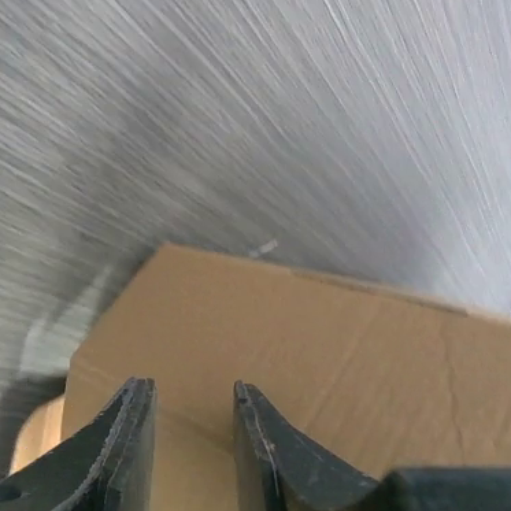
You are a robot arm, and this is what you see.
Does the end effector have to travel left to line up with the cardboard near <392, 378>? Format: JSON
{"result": false}
